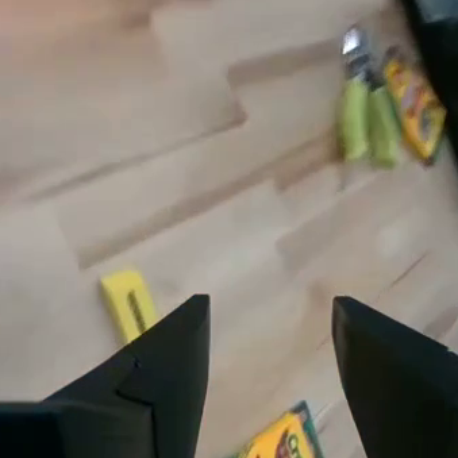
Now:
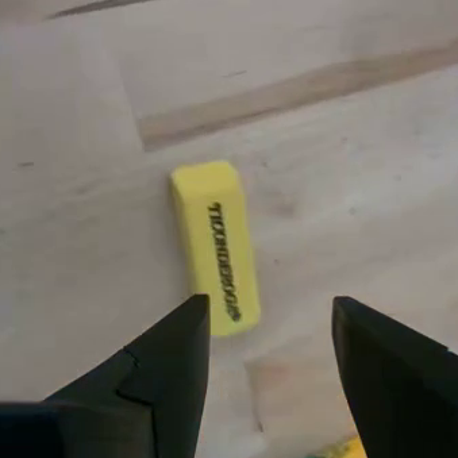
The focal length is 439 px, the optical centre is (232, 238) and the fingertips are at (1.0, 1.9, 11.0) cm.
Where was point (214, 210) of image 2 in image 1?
[130, 295]
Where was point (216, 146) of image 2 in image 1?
[124, 258]
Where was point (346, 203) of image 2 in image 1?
[209, 277]
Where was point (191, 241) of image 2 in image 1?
[119, 317]
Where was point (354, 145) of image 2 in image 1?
[206, 242]
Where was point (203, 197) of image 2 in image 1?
[123, 289]
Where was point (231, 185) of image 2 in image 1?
[138, 279]
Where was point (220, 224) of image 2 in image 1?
[136, 303]
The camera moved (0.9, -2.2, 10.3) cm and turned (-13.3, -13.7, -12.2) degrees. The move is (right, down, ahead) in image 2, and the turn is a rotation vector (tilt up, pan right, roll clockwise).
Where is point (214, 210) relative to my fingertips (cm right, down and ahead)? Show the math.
In image 1: (130, 295)
Lens distortion: small
Corrected for the turn = (130, 295) rotated by (13.3, 13.7, 12.2) degrees = (238, 182)
Shift in y = 182 − 210 = -28 px
Pixels from centre = 182 − 238 = -56 px
Depth = (focal length × move down − pixels from centre × move ahead) / shift = (439 × (-2.2) − (-56) × 10.3) / (-28) = (-965.8 − (-576.8)) / (-28) = -389 / (-28) = 13.9 cm
Right of the camera = (x − centre x) × depth / focal length = (214 − 232) × 13.9 / 439 = -0.6 cm
Down from the camera = (y − centre y) × depth / focal length = (210 − 238) × 13.9 / 439 = -0.9 cm
Offset = (right, down, depth) − fingertips = (-0.6, -0.9, 13.9) − (1.0, 1.9, 11.0) = (-1.6, -2.8, 2.9) cm
Would closing now pinch that exact spot? no
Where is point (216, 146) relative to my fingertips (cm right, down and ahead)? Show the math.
In image 1: (124, 258)
Lens distortion: small, but there's too little parallax to triangulate reliably
Depth by eye ≈ 15.4 cm
Right of the camera = (x − centre x) × depth / focal length = (216 − 232) × 15.4 / 439 = -0.6 cm
Down from the camera = (y − centre y) × depth / focal length = (146 − 238) × 15.4 / 439 = -3.2 cm
Offset = (right, down, depth) − fingertips = (-0.6, -3.2, 15.4) − (1.0, 1.9, 11.0) = (-1.6, -5.1, 4.4) cm
Would closing now pinch that exact spot? no
